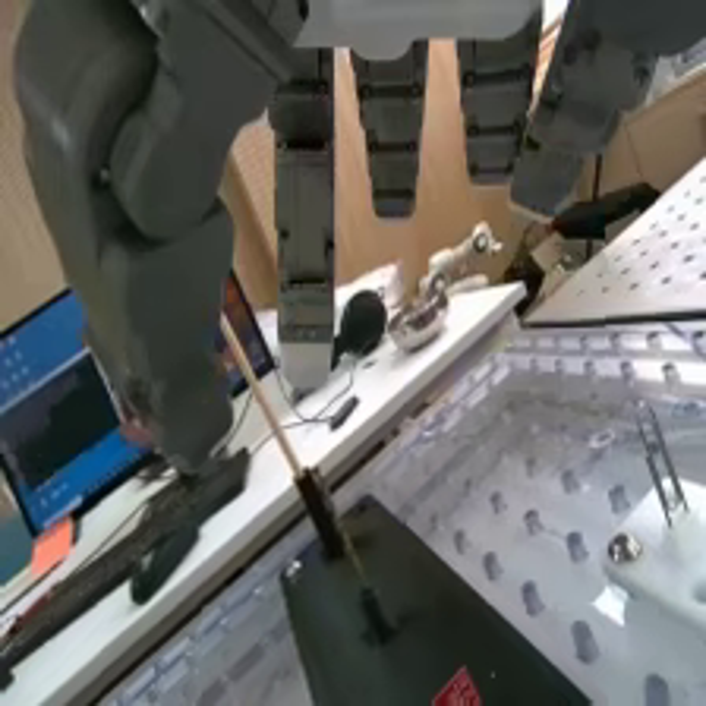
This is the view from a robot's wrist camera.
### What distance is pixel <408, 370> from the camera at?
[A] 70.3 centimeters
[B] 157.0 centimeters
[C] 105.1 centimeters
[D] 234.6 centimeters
[A] 70.3 centimeters

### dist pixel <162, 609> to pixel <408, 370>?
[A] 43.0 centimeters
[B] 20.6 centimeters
[A] 43.0 centimeters

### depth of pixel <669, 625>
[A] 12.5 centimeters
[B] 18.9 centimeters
[A] 12.5 centimeters

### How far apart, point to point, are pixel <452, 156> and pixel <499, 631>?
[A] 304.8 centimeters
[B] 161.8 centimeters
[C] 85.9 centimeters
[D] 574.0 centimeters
[A] 304.8 centimeters

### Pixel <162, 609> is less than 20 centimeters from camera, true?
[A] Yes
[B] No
[B] No

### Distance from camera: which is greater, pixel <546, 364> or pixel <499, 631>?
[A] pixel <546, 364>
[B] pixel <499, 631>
[A] pixel <546, 364>

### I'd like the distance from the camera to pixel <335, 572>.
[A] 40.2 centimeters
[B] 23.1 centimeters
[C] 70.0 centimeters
[B] 23.1 centimeters

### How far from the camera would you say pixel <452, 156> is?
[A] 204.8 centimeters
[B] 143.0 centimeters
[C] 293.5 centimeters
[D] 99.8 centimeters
[C] 293.5 centimeters

